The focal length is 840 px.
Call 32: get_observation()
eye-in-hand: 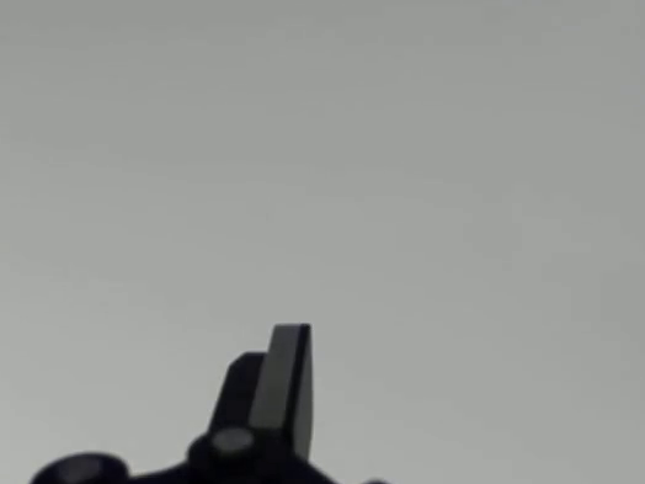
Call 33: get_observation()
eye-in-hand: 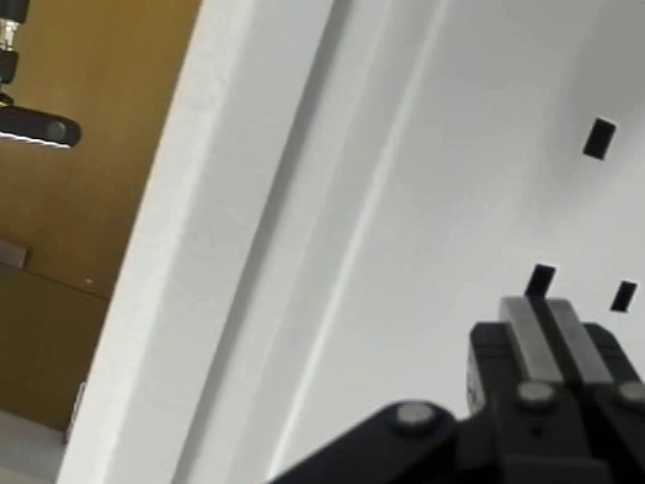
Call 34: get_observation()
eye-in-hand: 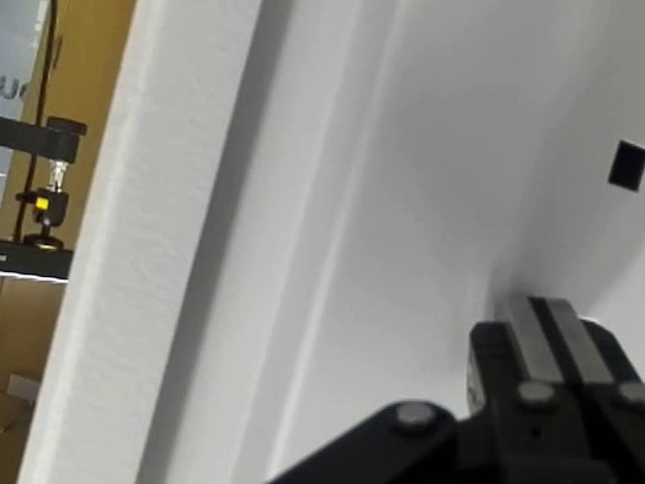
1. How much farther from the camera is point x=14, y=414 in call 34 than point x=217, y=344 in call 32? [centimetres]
259.7 centimetres
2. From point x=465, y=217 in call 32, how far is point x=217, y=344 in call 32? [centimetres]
13.5 centimetres
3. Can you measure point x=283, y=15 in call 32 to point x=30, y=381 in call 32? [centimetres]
24.0 centimetres
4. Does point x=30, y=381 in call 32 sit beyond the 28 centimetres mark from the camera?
yep
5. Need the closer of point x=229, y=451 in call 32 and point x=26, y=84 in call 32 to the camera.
point x=229, y=451 in call 32
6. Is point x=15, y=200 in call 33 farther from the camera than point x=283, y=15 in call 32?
yep
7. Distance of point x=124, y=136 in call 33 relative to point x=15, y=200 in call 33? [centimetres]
45.7 centimetres
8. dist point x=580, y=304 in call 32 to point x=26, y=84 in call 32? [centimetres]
36.7 centimetres
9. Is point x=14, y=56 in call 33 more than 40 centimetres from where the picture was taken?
yep
